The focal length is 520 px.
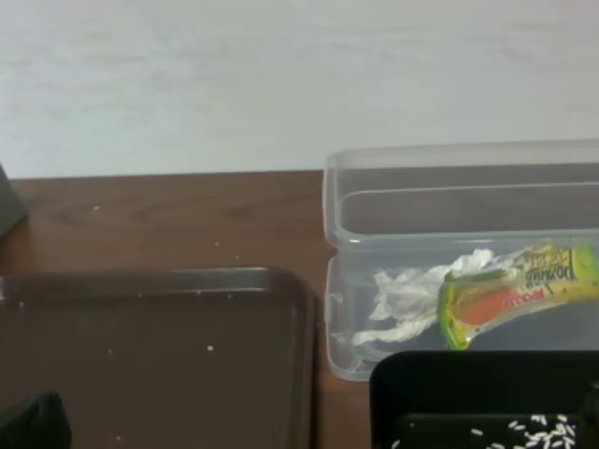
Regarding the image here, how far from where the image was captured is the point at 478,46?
540mm

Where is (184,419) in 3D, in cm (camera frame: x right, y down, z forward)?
(-6.8, 11.6, 30.2)

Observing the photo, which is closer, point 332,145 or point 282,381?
point 282,381

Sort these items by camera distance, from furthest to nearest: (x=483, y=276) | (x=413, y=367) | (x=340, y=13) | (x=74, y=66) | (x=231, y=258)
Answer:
(x=74, y=66) → (x=340, y=13) → (x=231, y=258) → (x=483, y=276) → (x=413, y=367)

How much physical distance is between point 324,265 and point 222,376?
0.468 ft

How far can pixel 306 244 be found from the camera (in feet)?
1.540

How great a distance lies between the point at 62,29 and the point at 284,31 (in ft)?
0.789

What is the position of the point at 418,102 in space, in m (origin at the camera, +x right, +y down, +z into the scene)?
(0.132, -0.134, 0.574)

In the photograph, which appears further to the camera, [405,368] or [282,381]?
[282,381]

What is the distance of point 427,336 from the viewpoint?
1.062ft

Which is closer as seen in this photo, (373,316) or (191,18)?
(373,316)

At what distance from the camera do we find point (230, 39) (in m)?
0.559

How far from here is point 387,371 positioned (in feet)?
0.921

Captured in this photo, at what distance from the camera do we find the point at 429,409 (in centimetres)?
29.2

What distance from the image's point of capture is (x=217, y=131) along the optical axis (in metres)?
0.610

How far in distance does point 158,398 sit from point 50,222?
12.21 inches

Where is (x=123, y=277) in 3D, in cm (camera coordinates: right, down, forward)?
(-14.3, 4.4, 42.4)

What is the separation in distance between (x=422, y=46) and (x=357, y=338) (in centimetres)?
34.7

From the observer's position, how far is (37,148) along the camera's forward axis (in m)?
0.642

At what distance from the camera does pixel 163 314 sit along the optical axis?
15.46 inches

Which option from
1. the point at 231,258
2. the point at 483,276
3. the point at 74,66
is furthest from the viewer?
the point at 74,66

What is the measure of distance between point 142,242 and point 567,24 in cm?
47.7
